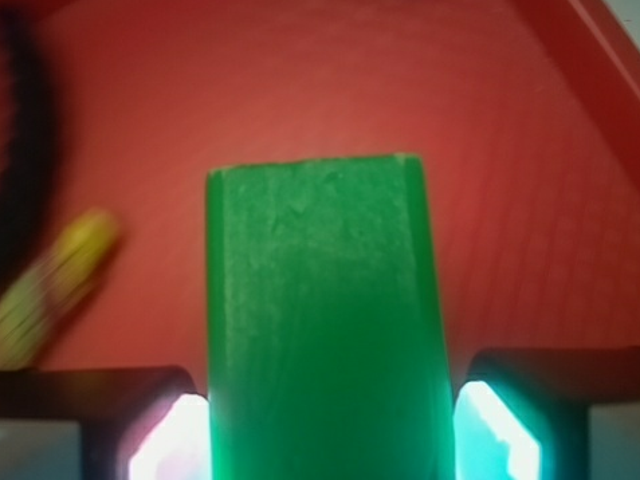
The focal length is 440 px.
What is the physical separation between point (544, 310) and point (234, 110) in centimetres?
12.5

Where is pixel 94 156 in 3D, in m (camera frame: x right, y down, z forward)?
(-0.078, -0.029, 0.149)

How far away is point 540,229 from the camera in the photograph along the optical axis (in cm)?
14.9

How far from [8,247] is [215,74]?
0.302 feet

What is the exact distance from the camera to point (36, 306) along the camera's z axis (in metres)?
0.14

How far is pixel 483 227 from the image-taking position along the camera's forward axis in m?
0.15

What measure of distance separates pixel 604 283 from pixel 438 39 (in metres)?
0.10

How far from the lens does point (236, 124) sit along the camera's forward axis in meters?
0.15

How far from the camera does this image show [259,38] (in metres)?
0.15

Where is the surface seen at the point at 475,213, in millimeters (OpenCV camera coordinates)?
(53, -9, 149)

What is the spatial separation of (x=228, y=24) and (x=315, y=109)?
44 millimetres

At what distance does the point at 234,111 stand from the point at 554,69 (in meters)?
0.12

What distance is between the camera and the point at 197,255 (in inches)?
5.76

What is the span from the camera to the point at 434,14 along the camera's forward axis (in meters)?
0.15

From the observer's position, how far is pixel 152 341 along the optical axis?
0.14m

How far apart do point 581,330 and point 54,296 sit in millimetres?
175

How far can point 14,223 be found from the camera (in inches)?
5.69

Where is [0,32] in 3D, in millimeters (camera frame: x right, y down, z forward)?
(-116, -75, 149)
